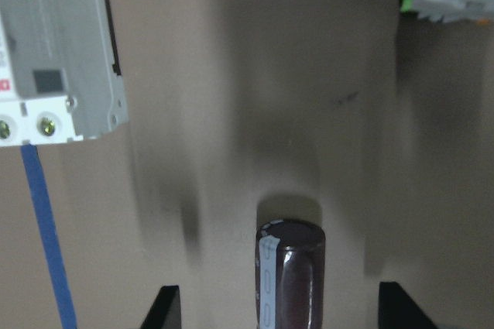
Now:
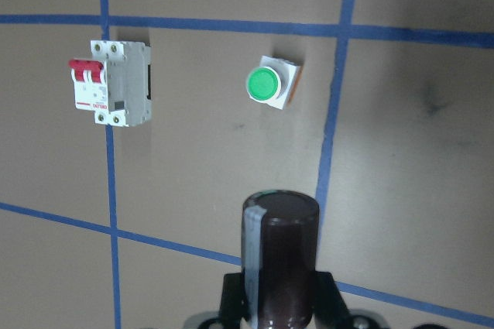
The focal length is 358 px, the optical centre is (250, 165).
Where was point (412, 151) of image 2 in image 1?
out of view
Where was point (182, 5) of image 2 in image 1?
out of view
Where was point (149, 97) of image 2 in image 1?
[117, 70]
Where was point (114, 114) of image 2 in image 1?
[38, 110]
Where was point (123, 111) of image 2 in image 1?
[63, 101]
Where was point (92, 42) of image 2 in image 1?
out of view
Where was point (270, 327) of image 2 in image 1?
moved
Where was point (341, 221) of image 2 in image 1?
out of view
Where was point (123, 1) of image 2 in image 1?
out of view
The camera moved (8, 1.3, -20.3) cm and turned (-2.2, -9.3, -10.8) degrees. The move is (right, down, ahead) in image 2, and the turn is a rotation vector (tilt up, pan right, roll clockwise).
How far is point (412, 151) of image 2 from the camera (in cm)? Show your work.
Same point in image 1: out of view, so can't triangulate
Depth: about 30.3 cm
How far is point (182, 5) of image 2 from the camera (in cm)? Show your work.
Same point in image 1: out of view, so can't triangulate
Depth: about 33.3 cm
